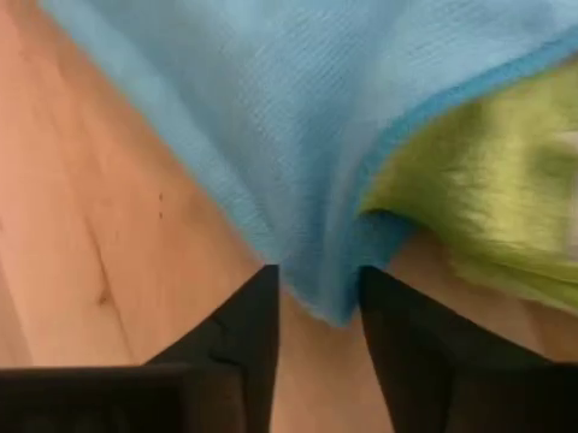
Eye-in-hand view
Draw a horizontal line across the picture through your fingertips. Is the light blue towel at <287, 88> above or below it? Above.
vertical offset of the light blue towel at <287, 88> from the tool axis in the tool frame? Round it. 2 in up.
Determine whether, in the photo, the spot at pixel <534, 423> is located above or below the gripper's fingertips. Below.
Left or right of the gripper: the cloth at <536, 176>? Right.
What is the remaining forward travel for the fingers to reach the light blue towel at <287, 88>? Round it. 1 in.
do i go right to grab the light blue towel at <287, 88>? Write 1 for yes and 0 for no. 0
